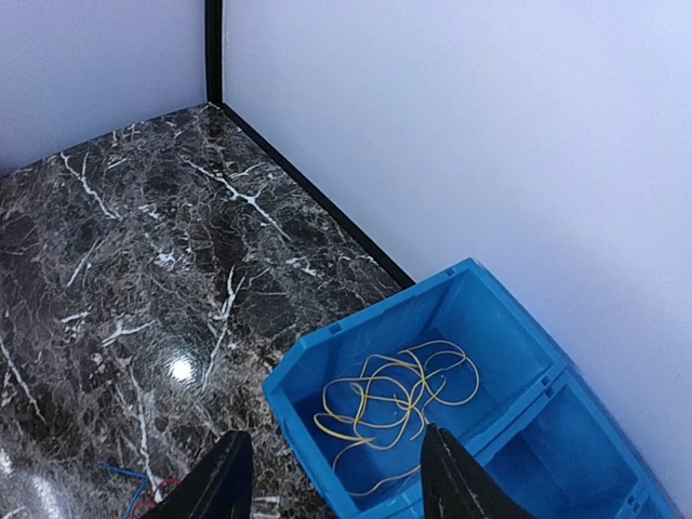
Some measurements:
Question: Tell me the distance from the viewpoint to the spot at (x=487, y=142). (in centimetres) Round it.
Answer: 33 cm

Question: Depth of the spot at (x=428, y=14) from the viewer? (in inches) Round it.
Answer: 12 in

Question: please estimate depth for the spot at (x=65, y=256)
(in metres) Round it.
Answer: 0.43 m

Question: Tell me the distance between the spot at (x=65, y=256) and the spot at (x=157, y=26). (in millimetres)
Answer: 499 mm

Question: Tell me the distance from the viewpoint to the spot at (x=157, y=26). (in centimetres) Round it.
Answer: 59 cm

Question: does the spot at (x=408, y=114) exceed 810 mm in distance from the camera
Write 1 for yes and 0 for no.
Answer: 0

